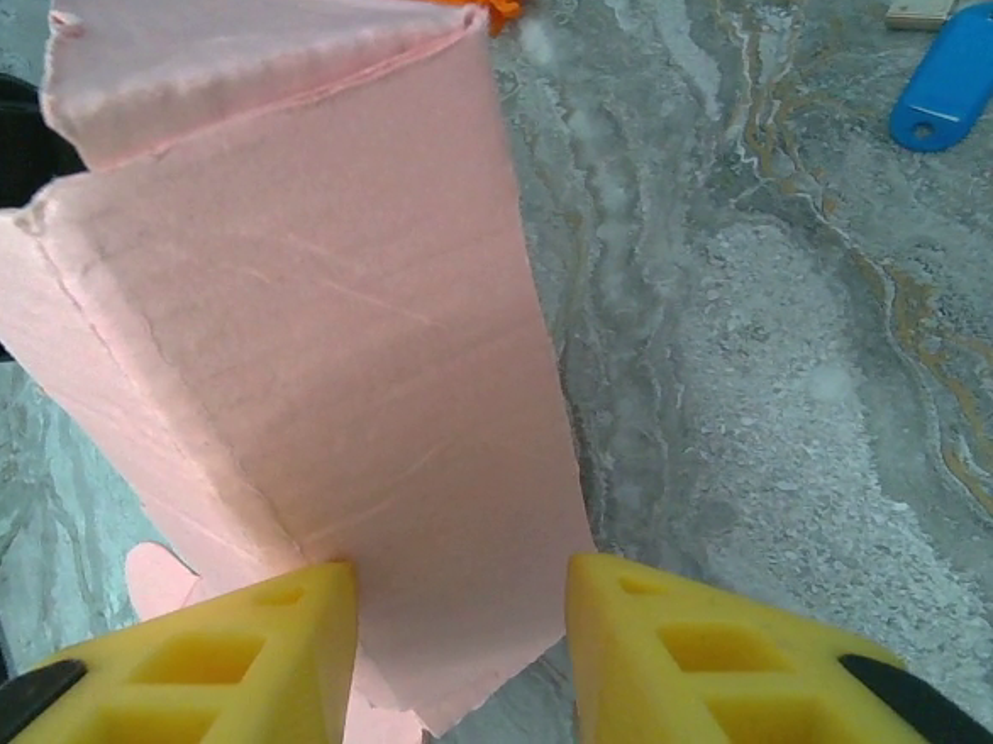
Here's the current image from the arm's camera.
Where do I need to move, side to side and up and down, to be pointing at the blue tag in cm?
15.5 cm to the right, then 5.4 cm up

